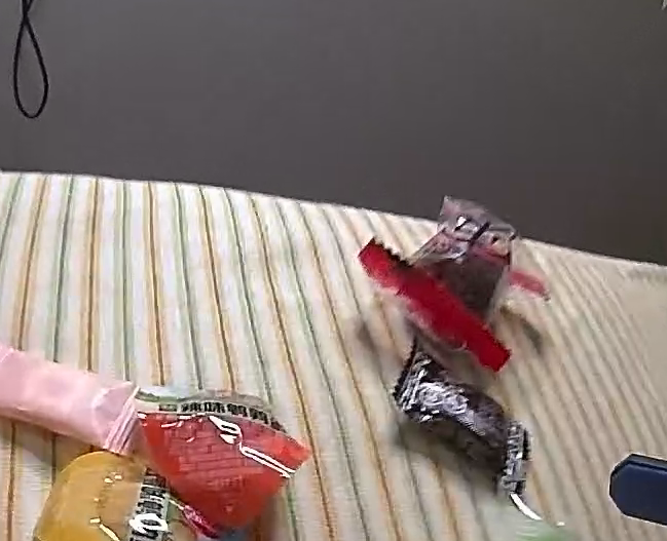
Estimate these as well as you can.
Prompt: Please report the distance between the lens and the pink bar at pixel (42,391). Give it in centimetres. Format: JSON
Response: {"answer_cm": 13.5}

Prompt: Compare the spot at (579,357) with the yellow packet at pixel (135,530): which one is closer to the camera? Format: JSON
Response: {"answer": "yellow packet at pixel (135,530)"}

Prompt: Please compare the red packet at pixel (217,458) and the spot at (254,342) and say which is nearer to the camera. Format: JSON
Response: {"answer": "red packet at pixel (217,458)"}

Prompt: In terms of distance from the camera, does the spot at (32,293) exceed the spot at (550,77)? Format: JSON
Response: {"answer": false}

